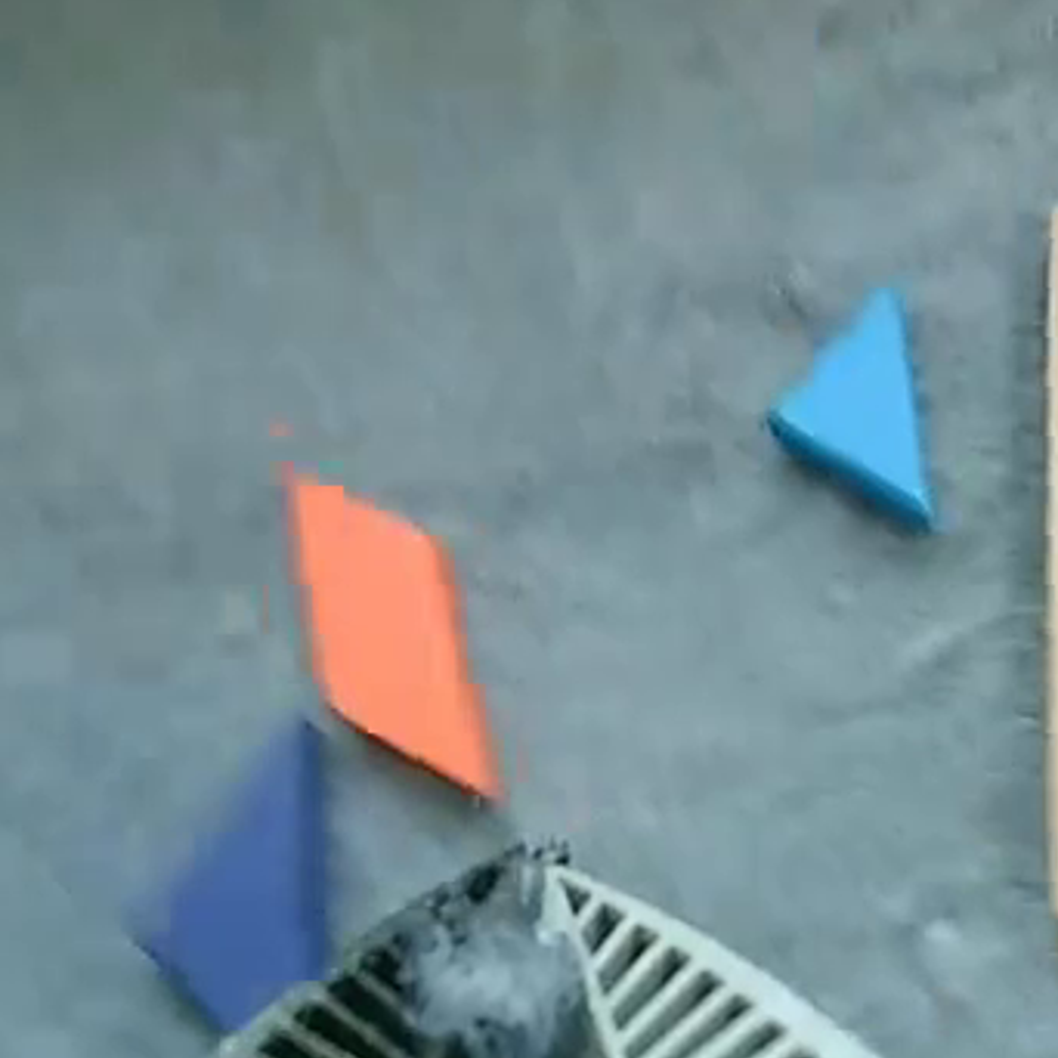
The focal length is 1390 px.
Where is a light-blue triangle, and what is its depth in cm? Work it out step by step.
Pixel: (846, 419)
Edge pixels: (773, 430), (913, 407)
Apparent size = √((913 − 773)² + (430 − 407)²) = 142 px
Actual size ≈ 2.3 cm
Distance = focal length × actual size ÷ apparent size = 1390 × 2.3 ÷ 142 = 22.5 cm
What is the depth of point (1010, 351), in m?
0.236
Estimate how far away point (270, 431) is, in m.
0.280
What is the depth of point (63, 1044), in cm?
24.6
